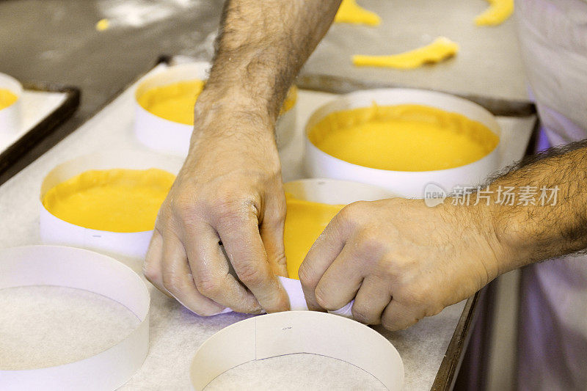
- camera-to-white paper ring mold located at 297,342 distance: 80.0 cm
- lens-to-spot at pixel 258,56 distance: 97.6 cm
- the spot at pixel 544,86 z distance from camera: 103.0 cm
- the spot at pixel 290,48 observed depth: 100.1 cm
